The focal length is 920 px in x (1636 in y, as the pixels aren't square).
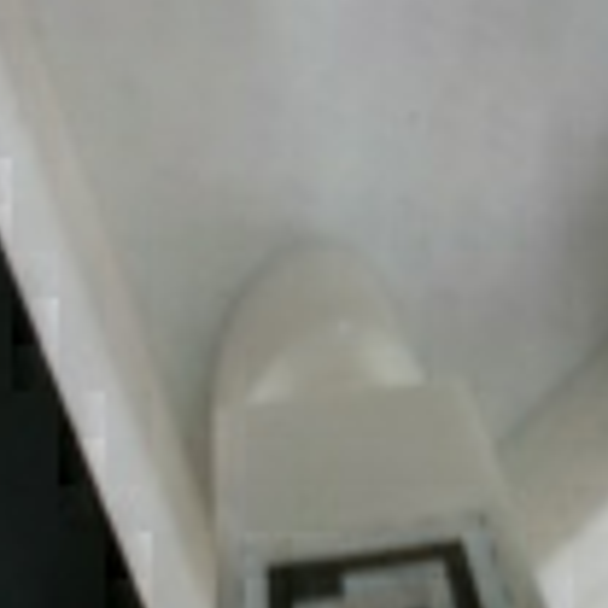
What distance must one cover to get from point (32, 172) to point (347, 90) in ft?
0.16

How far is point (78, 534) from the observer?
149 mm

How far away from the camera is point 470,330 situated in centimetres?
15.0

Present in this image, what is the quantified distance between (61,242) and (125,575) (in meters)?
0.05

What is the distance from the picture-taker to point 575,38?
14.6cm

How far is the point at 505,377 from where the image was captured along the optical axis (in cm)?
15.2

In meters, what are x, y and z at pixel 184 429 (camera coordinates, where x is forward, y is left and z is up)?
(0.146, 0.019, -0.011)

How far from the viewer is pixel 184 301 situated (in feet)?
0.47

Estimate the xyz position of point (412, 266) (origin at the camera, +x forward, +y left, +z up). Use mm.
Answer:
(147, -17, 3)

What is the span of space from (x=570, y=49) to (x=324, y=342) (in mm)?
49

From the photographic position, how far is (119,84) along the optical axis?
0.451 feet

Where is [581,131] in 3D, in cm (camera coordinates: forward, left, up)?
(14.8, -4.5, 1.6)

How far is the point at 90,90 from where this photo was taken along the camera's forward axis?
13.7cm

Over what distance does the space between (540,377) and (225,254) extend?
5.4cm

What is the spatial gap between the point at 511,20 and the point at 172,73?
52 mm

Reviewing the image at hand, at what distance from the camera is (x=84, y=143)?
0.14 metres

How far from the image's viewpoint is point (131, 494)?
11.8 cm

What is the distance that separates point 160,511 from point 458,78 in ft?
0.20
